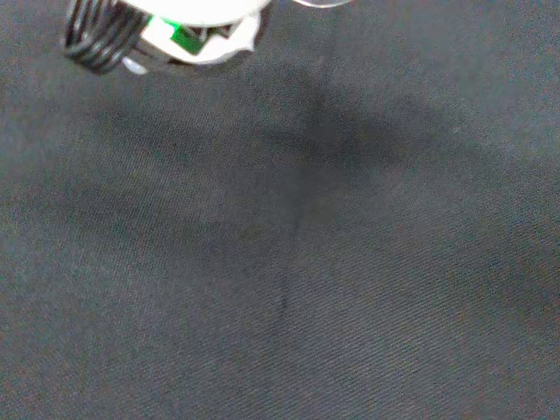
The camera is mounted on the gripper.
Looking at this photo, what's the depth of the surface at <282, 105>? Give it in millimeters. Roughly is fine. 166
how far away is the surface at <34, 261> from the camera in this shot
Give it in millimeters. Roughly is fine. 132
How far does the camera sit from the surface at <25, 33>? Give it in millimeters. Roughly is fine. 163
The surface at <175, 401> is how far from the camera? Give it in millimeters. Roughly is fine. 123
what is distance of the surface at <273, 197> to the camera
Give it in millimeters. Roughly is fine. 151
